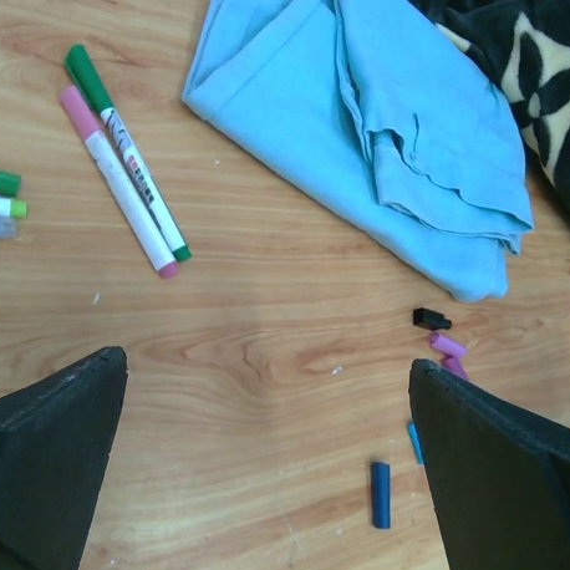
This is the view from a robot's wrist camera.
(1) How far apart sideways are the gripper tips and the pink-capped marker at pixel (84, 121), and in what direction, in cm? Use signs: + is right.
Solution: -10.9
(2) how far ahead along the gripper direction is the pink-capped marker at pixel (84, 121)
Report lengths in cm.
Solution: 17.4
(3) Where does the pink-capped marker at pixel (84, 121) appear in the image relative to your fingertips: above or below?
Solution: above
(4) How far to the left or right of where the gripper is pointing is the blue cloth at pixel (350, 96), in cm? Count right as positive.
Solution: +5.5
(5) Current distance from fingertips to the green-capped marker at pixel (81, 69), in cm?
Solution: 23.1
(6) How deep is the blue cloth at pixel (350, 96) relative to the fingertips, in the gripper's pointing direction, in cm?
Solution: 26.4
